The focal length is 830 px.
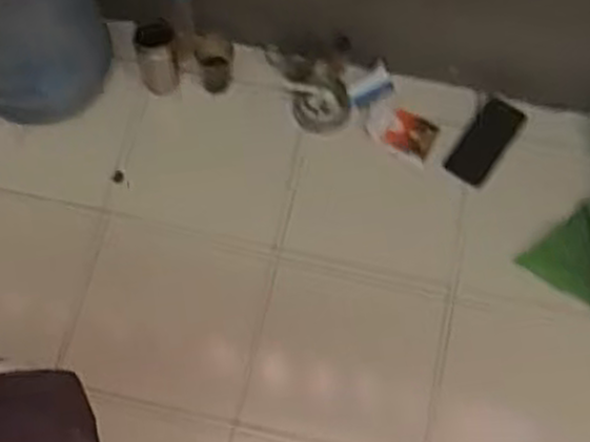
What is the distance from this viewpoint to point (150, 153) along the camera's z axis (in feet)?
4.718

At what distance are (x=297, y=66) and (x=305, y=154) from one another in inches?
6.47

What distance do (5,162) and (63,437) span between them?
794 millimetres

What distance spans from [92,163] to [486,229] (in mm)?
682

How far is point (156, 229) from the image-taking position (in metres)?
1.387

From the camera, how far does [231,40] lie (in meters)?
1.447

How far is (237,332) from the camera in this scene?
1.328 metres

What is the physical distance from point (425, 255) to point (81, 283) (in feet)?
1.865

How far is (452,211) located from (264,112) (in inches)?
14.34

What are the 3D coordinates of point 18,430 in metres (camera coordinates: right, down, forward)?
(-0.217, 0.164, 0.629)

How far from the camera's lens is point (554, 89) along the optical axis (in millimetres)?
1422

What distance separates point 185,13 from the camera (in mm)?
1390

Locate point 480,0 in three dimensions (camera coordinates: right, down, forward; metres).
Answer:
(0.269, -0.323, 1.254)

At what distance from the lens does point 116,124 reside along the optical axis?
145.8 cm

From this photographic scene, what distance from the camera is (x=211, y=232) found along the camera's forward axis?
4.532 feet

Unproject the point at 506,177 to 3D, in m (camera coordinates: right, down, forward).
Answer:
(0.356, -0.072, 1.437)

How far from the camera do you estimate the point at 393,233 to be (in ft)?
4.539
